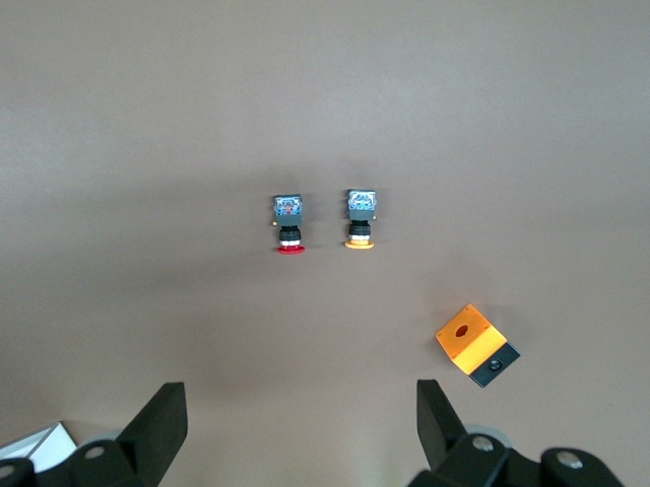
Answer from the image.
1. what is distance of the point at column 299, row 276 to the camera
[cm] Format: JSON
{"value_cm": 55.9}
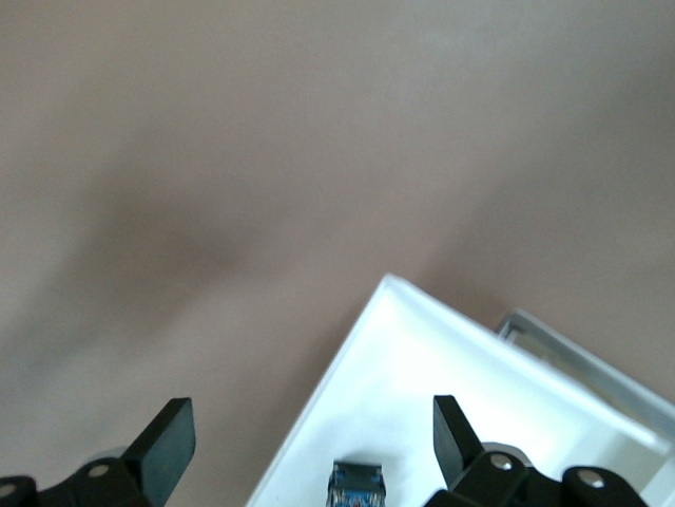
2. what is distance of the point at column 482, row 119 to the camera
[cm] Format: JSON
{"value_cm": 37.4}
